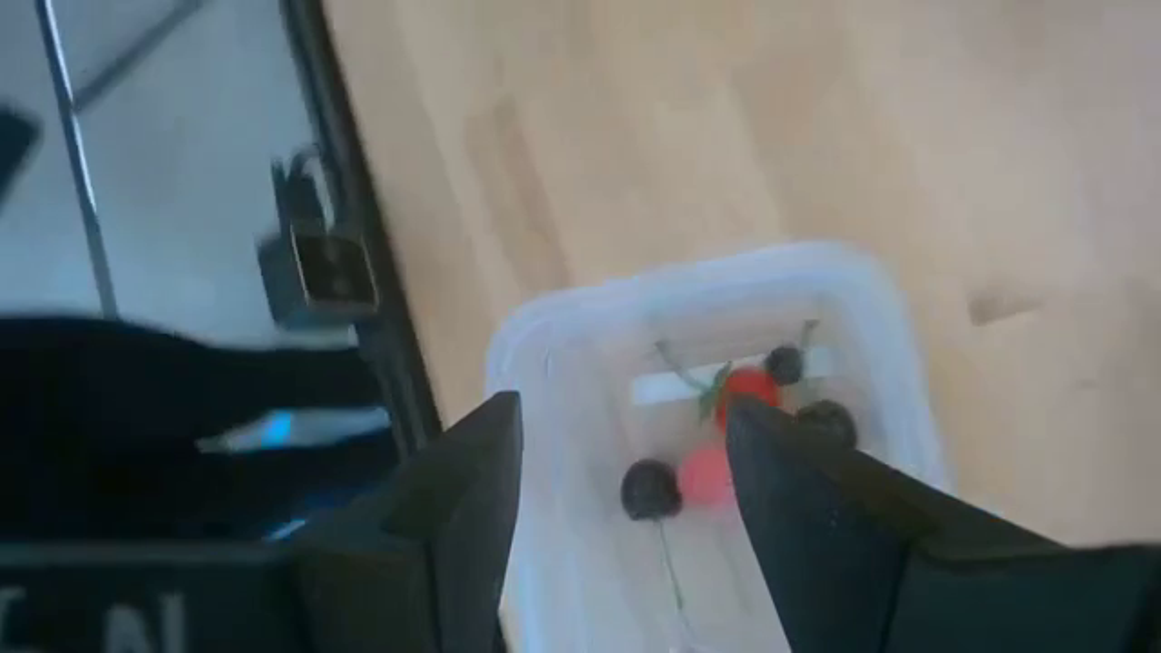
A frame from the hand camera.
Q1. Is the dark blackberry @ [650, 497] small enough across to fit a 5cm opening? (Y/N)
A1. Y.

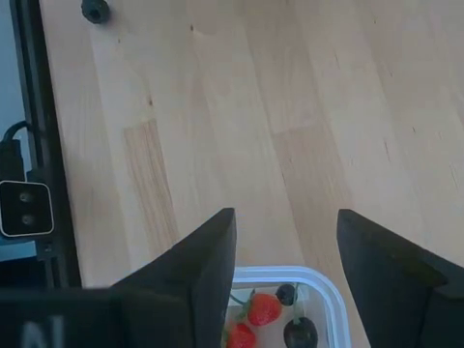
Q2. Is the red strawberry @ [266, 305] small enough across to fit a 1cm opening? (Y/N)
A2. N.

